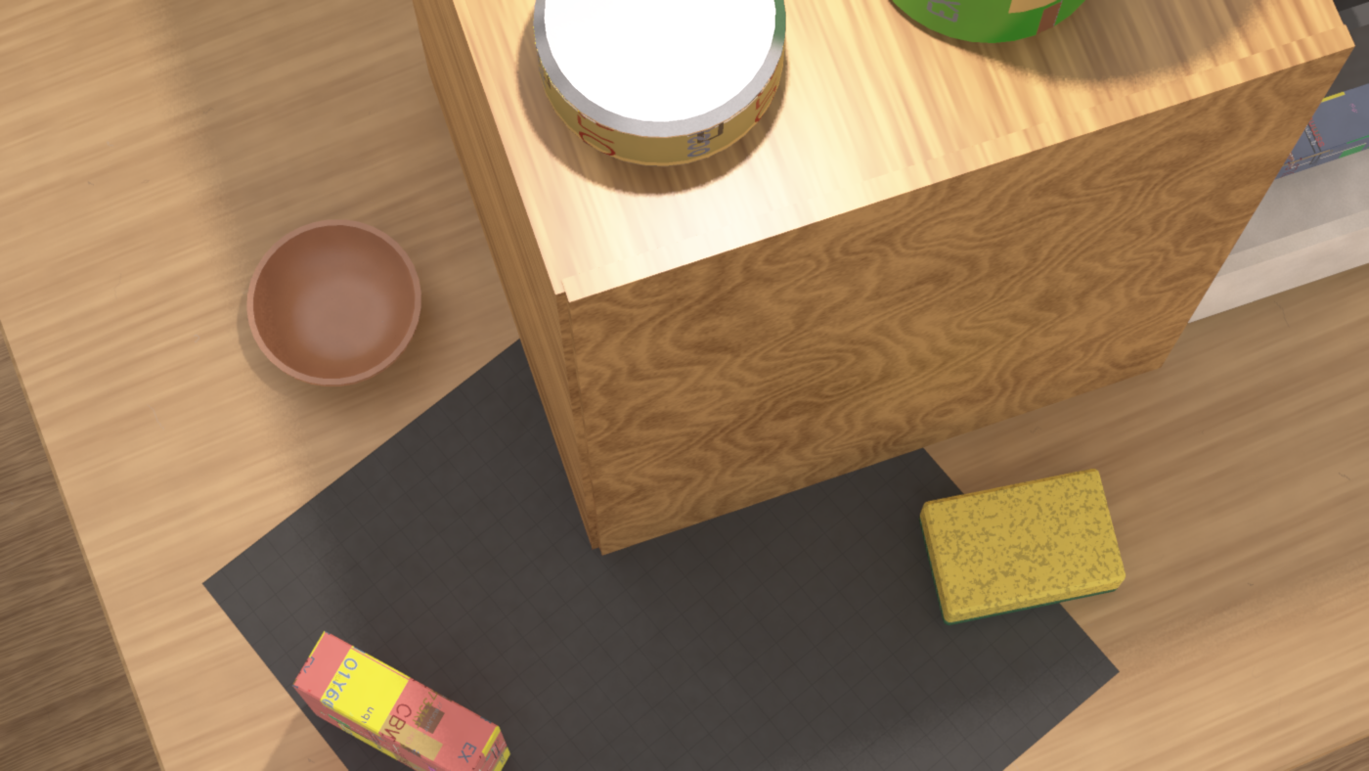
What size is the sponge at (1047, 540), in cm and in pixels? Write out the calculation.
Physical span: about 8.8 cm
Endpoints: (930, 565), (1113, 527)
Apparent span = sqrt((1113 - 930)^2 + (565 - 527)^2) = 187 px
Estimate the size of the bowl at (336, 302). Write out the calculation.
Physical span: about 8.3 cm
Endpoints: (247, 302), (420, 302)
Apparent span = 420 - 247 = 173 px
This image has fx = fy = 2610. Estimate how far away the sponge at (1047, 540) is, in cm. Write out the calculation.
Distance = focal length * physical span / apparent span = 2610 * 8.8 / 187 = 122.8 cm
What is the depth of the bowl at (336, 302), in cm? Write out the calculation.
Distance = focal length * physical span / apparent span = 2610 * 8.3 / 173 = 125.2 cm
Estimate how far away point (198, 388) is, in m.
1.272
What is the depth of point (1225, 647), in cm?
123.6
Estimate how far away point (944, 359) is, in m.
1.120
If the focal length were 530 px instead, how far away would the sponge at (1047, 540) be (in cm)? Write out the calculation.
Distance = focal length * physical span / apparent span = 530 * 8.8 / 187 = 24.9 cm
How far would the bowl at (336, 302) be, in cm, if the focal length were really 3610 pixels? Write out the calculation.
Distance = focal length * physical span / apparent span = 3610 * 8.3 / 173 = 173.2 cm
